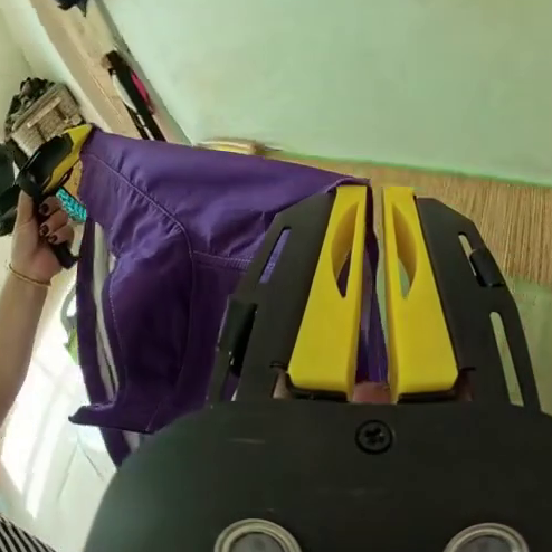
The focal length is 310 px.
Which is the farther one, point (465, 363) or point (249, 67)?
point (249, 67)

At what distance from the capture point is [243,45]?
27.03 inches

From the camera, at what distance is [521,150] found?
1.599 feet

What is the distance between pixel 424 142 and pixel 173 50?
858mm

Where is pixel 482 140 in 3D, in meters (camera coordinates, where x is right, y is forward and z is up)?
(0.442, 0.531, 0.285)

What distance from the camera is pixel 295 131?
88.0 centimetres

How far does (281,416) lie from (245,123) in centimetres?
107.7

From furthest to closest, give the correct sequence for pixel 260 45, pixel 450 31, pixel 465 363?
pixel 260 45 > pixel 450 31 > pixel 465 363

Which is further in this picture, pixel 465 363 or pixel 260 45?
pixel 260 45

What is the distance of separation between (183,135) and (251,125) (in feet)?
1.579

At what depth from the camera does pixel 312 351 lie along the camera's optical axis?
0.234 ft

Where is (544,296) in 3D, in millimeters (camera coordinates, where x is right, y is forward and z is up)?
(486, 445, -70)

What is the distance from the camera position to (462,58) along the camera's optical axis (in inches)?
15.81

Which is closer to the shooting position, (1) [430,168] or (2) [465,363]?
(2) [465,363]

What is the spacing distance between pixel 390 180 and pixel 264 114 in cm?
45.0

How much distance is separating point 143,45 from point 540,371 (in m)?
1.465

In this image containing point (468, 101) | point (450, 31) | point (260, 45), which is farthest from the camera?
point (260, 45)

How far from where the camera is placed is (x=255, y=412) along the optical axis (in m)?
0.060

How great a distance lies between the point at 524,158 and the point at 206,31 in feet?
2.975

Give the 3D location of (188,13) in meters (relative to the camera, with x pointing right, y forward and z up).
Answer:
(-0.308, 0.686, 0.690)

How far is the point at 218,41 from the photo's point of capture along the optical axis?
72.4 cm

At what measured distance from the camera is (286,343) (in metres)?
0.074

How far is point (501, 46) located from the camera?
1.093ft
